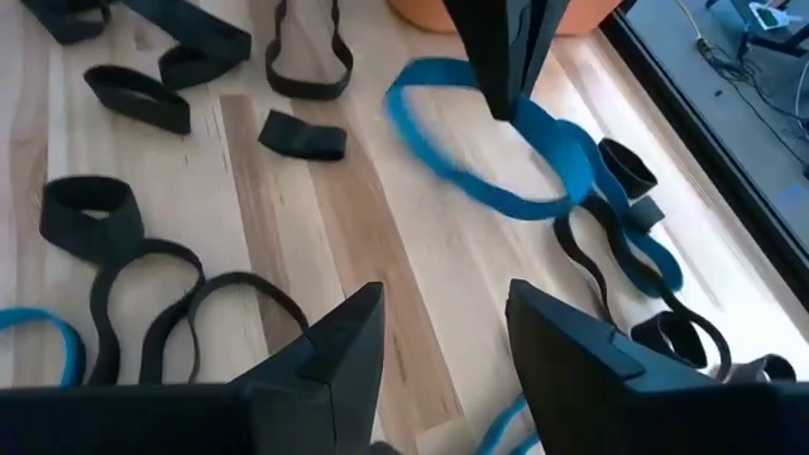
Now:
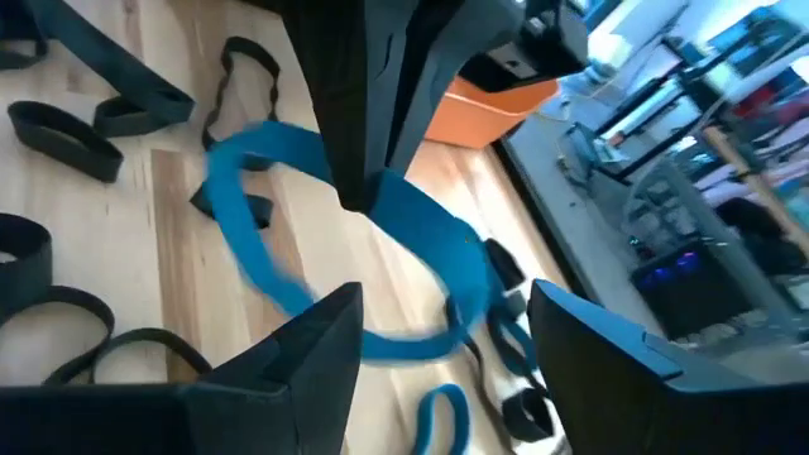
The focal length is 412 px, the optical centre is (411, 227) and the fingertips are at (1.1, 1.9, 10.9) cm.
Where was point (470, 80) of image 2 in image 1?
out of view
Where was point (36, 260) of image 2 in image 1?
[122, 215]
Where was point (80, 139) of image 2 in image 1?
[153, 96]
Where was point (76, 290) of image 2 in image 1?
[164, 240]
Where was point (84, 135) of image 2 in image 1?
[157, 92]
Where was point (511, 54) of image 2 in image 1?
out of view
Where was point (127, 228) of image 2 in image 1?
[206, 175]
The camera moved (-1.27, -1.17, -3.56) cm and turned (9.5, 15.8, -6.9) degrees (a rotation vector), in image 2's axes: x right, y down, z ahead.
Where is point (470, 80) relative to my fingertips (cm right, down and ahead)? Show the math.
Same point in image 1: out of view, so can't triangulate
Estimated depth ≈ 20.4 cm
Right of the camera = (x - centre x) * depth / focal length = (470 - 411) * 20.4 / 412 = 2.9 cm
Down from the camera = (y - centre y) * depth / focal length = (80 - 227) * 20.4 / 412 = -7.3 cm
From the fingertips = (right, down, depth) - fingertips = (2.9, -7.3, 20.4) - (1.1, 1.9, 10.9) = (1.8, -9.2, 9.5) cm
Between the fingers? no
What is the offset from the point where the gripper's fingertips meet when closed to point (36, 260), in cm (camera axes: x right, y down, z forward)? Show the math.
Same point in image 1: (122, 215)
Lens distortion: small
Corrected for the turn = (122, 215) rotated by (-9.5, -15.8, 6.9) degrees = (-95, 237)
Parallax in x = -95 - 36 = -131 px
Pixels from centre = -95 - 411 = -506 px
Depth = (focal length * move right - pixels from centre * move ahead) / parallax = (412 * (-1.27) - (-506) * (-3.56)) / (-131) = (-523.24 - 1801.36) / (-131) = -2324.6 / (-131) = 17.7 cm
Right of the camera ≈ -16.4 cm
Down from the camera ≈ 1.5 cm
From the fingertips = (right, down, depth) - fingertips = (-16.4, 1.5, 17.7) - (1.1, 1.9, 10.9) = (-17.5, -0.4, 6.8) cm
Between the fingers? no
